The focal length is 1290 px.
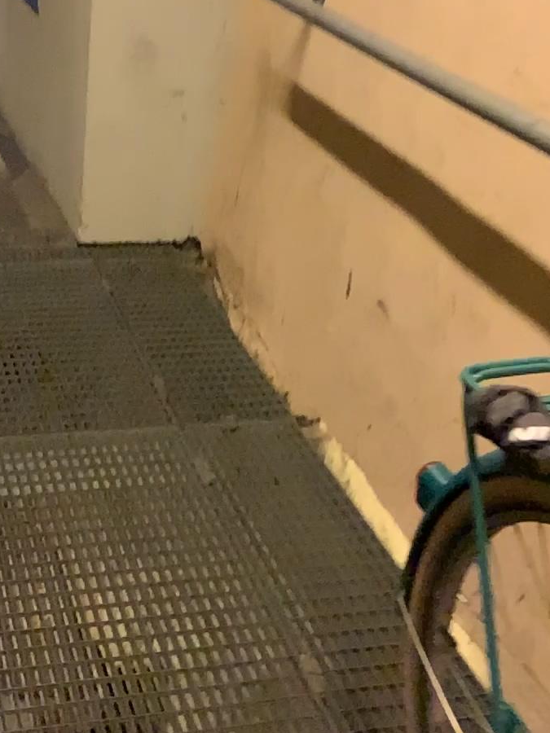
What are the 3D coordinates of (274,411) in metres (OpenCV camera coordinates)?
(0.00, 0.10, 2.90)

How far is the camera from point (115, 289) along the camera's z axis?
11.3ft

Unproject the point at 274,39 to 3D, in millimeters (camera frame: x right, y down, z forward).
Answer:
(0, -838, 3255)

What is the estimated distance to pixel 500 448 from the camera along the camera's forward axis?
1275 millimetres

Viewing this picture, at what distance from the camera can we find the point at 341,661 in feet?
6.88

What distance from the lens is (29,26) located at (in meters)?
4.10

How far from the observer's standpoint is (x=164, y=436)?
272 cm

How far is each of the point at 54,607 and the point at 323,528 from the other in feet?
1.80

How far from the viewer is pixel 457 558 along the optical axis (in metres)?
1.44

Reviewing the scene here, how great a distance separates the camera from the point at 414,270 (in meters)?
2.49

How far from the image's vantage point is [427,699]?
1.58 m

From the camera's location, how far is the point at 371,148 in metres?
2.68

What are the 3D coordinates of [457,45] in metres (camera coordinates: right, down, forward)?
(0.33, -0.58, 2.33)
